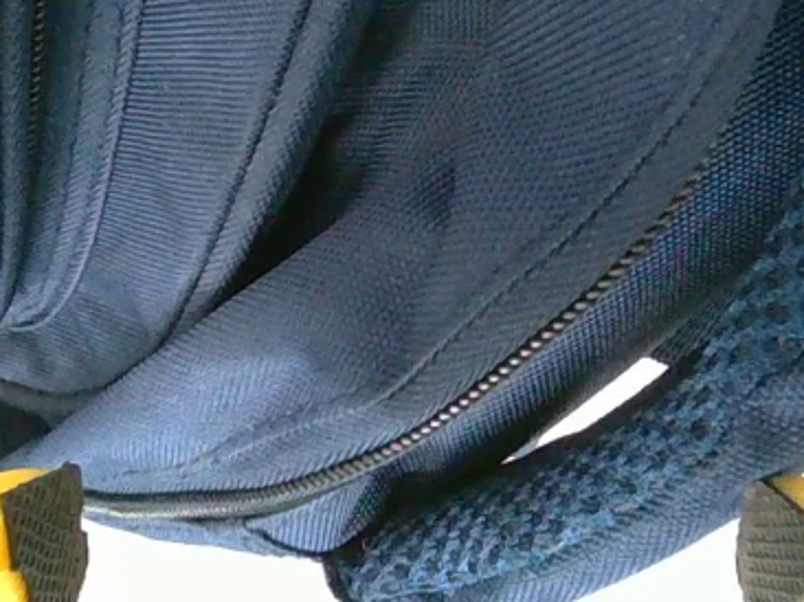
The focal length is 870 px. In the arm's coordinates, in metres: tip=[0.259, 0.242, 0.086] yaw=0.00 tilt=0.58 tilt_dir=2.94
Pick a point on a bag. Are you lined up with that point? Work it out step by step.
Bag: pixel (251, 84)
Where the gripper would land: (486, 435)
Error right in the image ≈ -0.027 m
Error up in the image ≈ 0.043 m
Image right, in the arm's axes = (cos(yaw), sin(yaw)) = (cos(0.00), sin(0.00)) = (1.000, 0.000)
Image up, in the arm's axes = (-sin(yaw), cos(yaw)) = (0.000, 1.000)
Move = error right × image right + error up × image up = -0.027 × (1.000, 0.000) + 0.043 × (0.000, 1.000) = (-0.027, 0.043) m
Goal = tip + move = (0.259, 0.242) + (-0.027, 0.043) = (0.232, 0.285) m
Distance to move = √((-0.027)² + 0.043²) = 0.051 m
Lined up (within 0.02 m)? 0.051 ≥ 0.02, so no
